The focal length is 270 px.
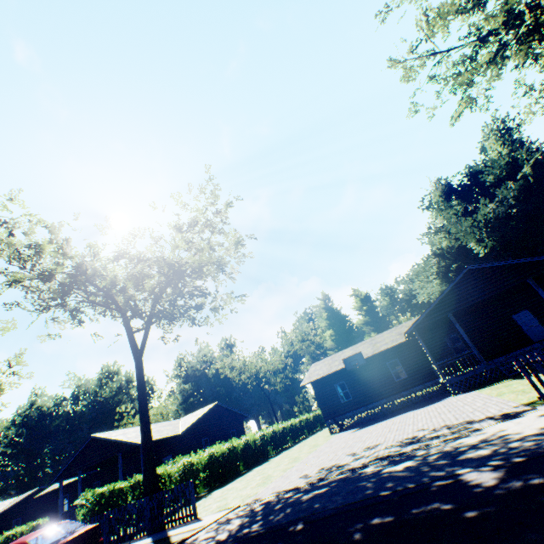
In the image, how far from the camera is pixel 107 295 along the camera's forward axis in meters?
20.5

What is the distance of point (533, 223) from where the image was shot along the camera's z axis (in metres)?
27.6

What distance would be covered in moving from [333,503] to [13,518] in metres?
59.9

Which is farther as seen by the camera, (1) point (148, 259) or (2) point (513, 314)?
(2) point (513, 314)

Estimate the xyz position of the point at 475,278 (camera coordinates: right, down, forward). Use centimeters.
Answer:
(1373, 43, 1834)

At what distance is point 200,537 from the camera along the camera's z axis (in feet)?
25.2

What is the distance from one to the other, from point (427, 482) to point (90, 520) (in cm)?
1514

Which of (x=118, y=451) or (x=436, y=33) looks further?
(x=118, y=451)

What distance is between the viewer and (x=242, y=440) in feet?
78.2

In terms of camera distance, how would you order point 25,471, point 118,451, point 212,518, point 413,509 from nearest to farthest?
point 413,509
point 212,518
point 118,451
point 25,471

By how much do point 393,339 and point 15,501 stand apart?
60.2 metres

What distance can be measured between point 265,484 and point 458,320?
759 inches

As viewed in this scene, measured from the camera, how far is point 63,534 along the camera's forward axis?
839 cm

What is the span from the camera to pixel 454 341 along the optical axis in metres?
30.1

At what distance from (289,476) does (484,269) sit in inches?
690

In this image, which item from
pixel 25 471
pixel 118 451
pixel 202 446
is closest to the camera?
pixel 118 451

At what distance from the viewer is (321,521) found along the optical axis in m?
5.47

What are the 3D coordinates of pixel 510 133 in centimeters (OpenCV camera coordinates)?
(2590, -1500, 2955)

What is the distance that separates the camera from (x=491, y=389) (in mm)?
13758

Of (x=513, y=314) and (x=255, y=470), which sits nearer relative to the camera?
(x=255, y=470)

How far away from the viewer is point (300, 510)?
6.56 m

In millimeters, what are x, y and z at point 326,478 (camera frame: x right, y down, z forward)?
(1783, 6730, 8844)

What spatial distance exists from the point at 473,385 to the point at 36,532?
23.4m
